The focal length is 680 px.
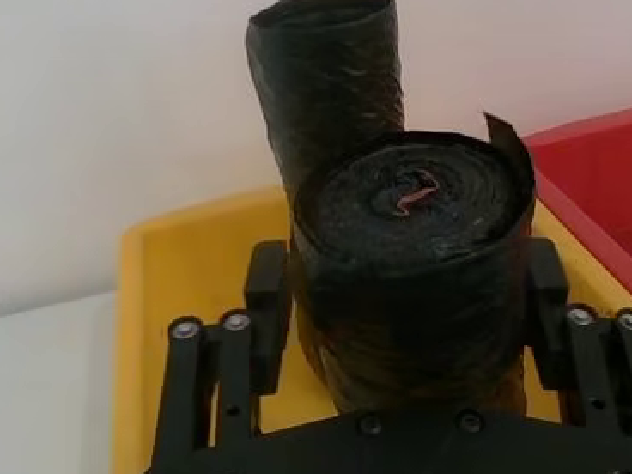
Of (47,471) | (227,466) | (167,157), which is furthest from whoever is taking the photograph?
(167,157)

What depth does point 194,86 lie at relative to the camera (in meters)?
0.358

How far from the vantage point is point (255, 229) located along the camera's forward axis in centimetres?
35.7

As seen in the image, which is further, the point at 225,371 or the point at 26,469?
the point at 26,469

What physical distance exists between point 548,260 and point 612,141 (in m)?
0.241

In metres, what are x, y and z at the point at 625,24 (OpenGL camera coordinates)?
(0.182, 0.125, -0.377)

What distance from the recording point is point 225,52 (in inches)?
13.78

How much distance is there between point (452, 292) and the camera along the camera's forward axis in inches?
5.13

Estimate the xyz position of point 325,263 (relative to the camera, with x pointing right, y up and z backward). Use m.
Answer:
(0.002, -0.005, -0.137)

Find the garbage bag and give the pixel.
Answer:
[411,227]

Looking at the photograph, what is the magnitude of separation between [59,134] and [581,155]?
28.1cm

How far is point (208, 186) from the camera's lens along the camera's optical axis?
394 millimetres

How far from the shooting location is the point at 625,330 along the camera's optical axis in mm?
143

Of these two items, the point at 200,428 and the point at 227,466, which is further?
the point at 200,428

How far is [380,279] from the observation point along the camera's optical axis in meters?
0.129

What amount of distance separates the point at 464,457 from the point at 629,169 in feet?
1.047

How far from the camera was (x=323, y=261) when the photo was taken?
137 mm

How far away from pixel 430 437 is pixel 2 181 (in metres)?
0.315
